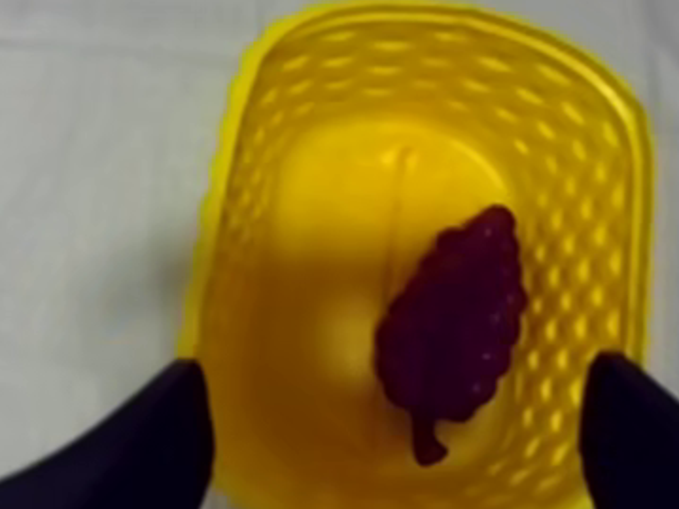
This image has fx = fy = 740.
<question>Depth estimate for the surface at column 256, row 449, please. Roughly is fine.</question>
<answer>Approx. 31cm.</answer>
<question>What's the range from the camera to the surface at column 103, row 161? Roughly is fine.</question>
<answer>Approx. 37cm.</answer>
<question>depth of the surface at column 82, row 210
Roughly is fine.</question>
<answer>Approx. 36cm.</answer>
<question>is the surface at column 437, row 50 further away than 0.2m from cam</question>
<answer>Yes.</answer>
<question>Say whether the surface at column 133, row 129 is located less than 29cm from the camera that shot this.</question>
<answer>No.</answer>
